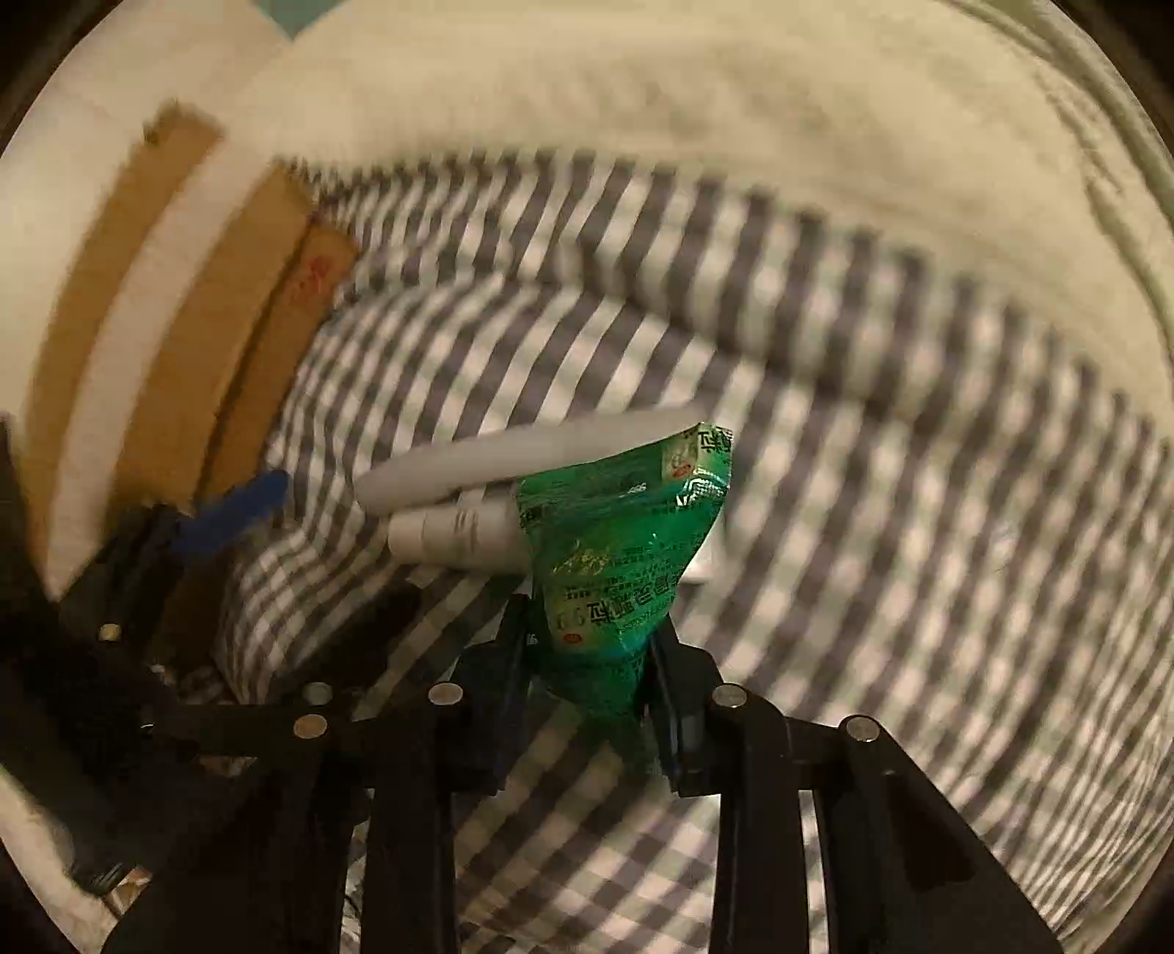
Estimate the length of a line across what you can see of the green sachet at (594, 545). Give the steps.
Real size ≈ 3.6 cm
Edge pixels: (520, 513), (678, 582)
Size in pixels = √((678 - 520)² + (582 - 513)²) = 172 px
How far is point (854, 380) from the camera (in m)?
0.12
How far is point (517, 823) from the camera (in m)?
0.11
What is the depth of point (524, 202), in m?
0.16
